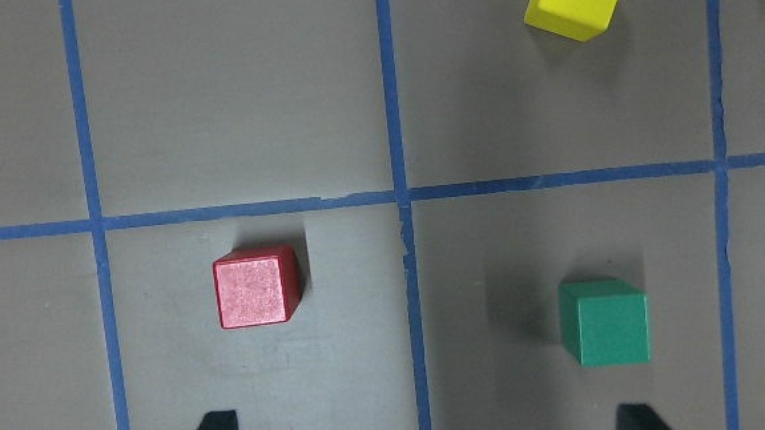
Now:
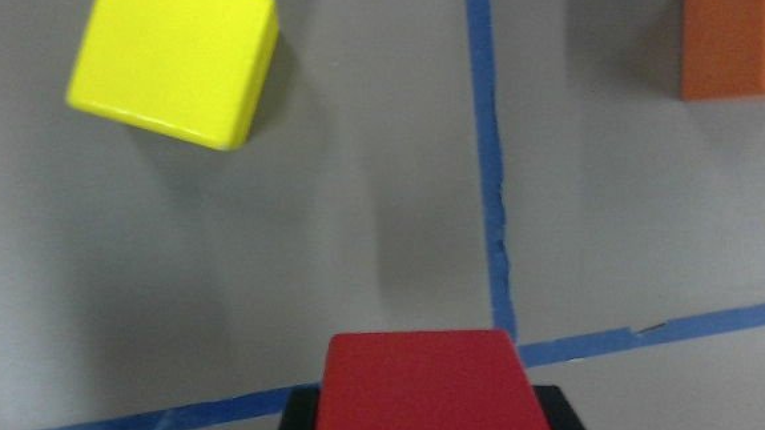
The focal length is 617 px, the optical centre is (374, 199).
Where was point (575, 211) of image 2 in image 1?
[761, 81]
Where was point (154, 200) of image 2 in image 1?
[540, 68]
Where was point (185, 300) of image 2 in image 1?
[551, 120]
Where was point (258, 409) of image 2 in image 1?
[585, 179]
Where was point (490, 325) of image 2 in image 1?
[711, 144]
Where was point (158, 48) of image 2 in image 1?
out of view
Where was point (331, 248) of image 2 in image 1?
[627, 96]
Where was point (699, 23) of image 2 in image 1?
out of view
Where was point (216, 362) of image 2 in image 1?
[564, 153]
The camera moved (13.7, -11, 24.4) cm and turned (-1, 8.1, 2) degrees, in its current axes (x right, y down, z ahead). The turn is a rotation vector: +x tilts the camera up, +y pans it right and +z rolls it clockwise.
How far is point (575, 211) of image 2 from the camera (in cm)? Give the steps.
In image 1: (761, 81)
Lens distortion: small
Corrected for the turn = (761, 81) rotated by (1, -8.1, -2) degrees = (646, 68)
Disparity in y = 68 - 211 = -143 px
Pixels from centre = 68 - 199 = -131 px
Depth = (focal length * move down - pixels from centre * move ahead) / disparity = (617 * (-11) - (-131) * 24.4) / (-143) = (-6787 - (-3196.4)) / (-143) = -3590.6 / (-143) = 25.1 cm
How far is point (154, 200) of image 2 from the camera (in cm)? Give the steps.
In image 1: (540, 68)
Lens distortion: small
Corrected for the turn = (540, 68) rotated by (1, -8.1, -2) degrees = (445, 56)
Disparity in x = 445 - 154 = 291 px
Pixels from centre = 445 - 374 = 71 px
Depth = (focal length * move right - pixels from centre * move ahead) / disparity = (617 * 13.7 - 71 * 24.4) / 291 = (8452.9 - 1732.4) / 291 = 6720.5 / 291 = 23.1 cm
